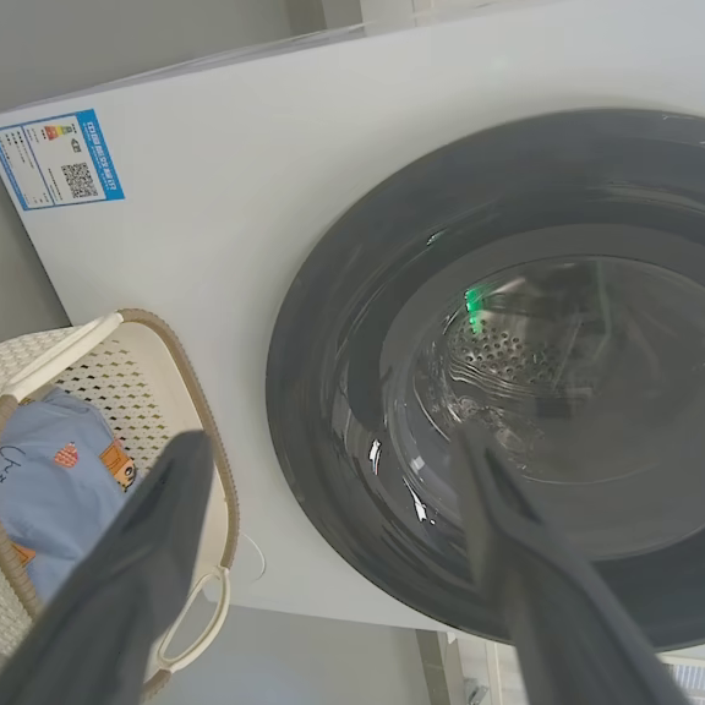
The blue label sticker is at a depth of 456 mm.
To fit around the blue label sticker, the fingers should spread 64 mm.
